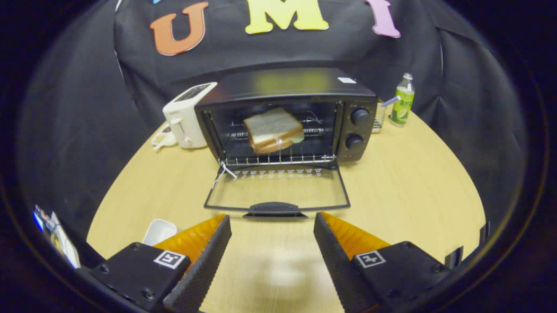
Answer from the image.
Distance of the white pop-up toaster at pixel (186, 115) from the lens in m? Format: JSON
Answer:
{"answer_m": 0.382}
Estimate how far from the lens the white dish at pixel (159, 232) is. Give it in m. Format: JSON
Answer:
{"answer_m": 0.230}
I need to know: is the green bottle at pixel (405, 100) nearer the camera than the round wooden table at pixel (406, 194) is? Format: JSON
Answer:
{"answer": false}
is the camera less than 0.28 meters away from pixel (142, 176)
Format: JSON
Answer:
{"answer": false}
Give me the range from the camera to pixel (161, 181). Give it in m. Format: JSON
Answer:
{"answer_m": 0.376}
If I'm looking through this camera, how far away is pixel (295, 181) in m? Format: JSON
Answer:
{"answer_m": 0.364}
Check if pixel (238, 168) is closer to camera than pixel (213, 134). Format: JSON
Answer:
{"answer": false}
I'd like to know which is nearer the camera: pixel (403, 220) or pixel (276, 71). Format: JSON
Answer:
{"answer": "pixel (403, 220)"}
